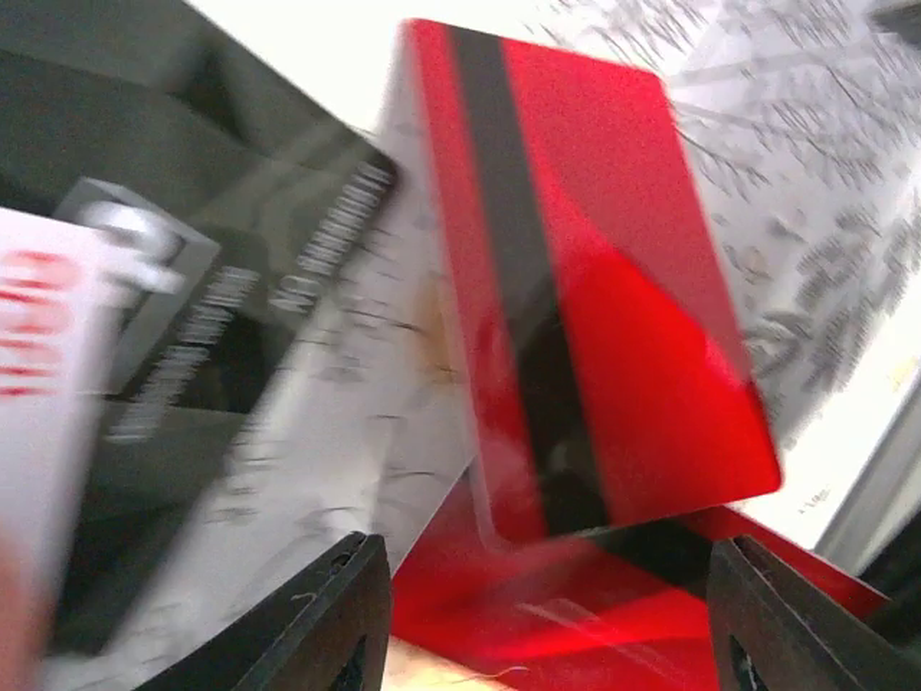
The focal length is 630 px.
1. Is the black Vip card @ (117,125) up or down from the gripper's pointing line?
up
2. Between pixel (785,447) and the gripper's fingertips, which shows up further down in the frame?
the gripper's fingertips
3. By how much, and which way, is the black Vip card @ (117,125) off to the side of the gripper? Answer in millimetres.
left 59 mm
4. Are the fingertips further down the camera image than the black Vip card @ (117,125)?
yes
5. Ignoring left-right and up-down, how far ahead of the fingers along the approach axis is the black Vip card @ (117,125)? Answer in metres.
0.015 m
